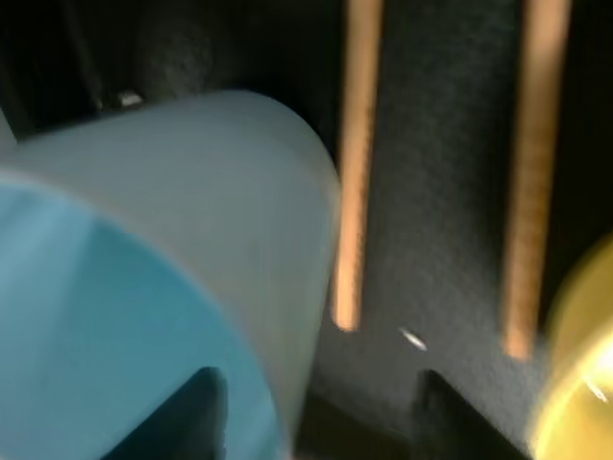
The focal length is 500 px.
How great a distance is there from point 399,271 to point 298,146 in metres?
0.055

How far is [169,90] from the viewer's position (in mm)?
148

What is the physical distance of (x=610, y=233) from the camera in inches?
5.17

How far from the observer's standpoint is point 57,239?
11.1cm

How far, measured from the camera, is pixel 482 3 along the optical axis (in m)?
0.114

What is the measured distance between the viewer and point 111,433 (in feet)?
0.355

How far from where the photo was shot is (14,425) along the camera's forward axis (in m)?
0.103

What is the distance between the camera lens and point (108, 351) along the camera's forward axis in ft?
0.377

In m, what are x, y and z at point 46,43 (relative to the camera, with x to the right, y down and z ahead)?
(-0.074, -0.053, 0.140)

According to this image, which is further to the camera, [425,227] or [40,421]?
[425,227]

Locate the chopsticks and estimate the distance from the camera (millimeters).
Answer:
(362,122), 134 millimeters

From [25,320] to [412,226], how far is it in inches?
4.04

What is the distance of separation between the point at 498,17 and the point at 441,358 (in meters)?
0.109

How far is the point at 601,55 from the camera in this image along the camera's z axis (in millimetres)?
112

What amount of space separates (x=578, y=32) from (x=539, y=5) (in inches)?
0.46

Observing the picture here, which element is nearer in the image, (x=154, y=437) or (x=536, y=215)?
(x=154, y=437)

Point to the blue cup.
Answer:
(107, 276)

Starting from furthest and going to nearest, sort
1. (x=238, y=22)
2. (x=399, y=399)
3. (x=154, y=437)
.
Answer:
(x=399, y=399) → (x=238, y=22) → (x=154, y=437)

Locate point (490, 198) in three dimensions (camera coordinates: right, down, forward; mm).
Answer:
(51, -9, 137)
